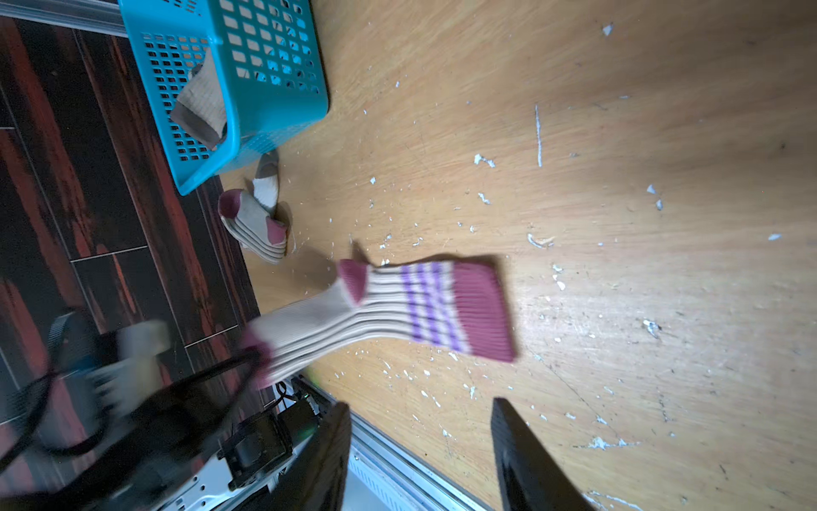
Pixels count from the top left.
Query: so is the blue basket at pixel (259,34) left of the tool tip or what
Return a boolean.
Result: true
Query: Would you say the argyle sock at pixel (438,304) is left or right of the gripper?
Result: right
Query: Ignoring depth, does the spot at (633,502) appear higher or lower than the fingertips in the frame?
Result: lower
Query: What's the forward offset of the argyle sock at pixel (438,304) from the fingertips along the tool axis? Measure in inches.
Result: 5.6in
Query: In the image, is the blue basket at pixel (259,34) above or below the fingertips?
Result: above
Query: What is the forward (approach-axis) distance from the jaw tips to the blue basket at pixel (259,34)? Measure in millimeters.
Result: 206mm
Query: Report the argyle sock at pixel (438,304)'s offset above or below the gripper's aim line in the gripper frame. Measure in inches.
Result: down: 2.4in
